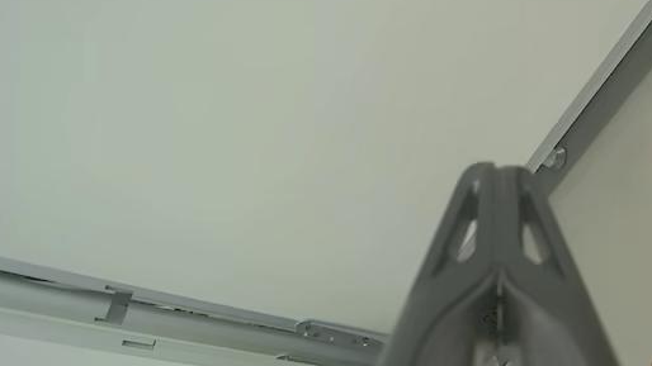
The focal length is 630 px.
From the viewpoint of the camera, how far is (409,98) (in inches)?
28.67

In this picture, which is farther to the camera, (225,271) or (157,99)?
(225,271)

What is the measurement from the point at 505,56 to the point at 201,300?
0.55 metres

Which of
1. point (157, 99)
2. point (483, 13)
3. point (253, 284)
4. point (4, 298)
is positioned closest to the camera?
point (483, 13)

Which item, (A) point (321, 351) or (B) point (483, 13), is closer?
(B) point (483, 13)

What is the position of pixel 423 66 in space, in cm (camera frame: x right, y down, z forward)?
(10.9, -13.3, 70.0)

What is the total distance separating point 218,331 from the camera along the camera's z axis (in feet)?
3.03

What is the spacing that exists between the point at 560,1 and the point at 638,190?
24.0 cm

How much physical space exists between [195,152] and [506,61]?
38.1 cm

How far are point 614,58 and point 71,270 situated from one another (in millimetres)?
745

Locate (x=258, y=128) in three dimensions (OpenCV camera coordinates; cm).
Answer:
(-7.5, -6.4, 76.3)

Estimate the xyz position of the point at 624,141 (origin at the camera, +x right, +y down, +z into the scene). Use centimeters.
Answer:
(36.9, -4.9, 71.9)

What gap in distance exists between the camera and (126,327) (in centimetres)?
86.5

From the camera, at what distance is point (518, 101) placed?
72.9 centimetres

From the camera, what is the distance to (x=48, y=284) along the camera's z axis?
0.90m

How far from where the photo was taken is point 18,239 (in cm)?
87.6

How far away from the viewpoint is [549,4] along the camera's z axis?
25.32 inches

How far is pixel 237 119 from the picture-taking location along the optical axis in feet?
2.47

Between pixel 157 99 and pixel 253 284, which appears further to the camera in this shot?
pixel 253 284

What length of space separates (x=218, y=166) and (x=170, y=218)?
0.11 m

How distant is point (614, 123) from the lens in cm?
74.7

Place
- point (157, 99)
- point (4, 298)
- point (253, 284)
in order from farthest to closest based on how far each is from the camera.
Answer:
point (253, 284)
point (4, 298)
point (157, 99)

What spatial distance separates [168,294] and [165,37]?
1.325 feet
